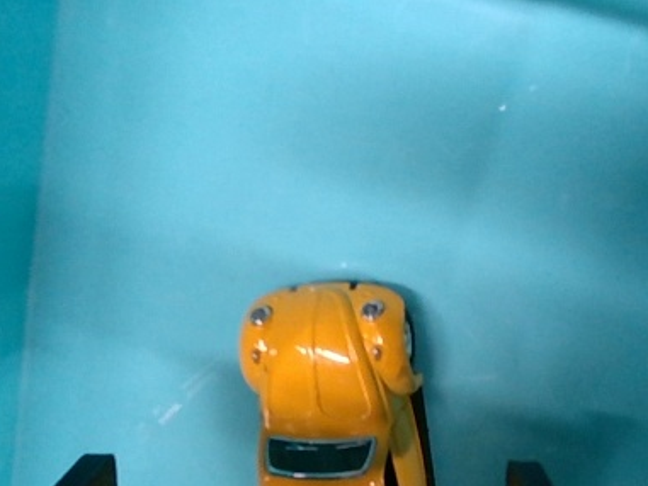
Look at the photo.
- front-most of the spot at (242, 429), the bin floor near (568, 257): The bin floor near (568, 257).
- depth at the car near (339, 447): 167 millimeters.
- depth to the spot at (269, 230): 191 millimeters.
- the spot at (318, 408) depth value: 168 millimeters.
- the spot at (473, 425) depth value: 191 millimeters.
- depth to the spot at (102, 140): 197 millimeters.
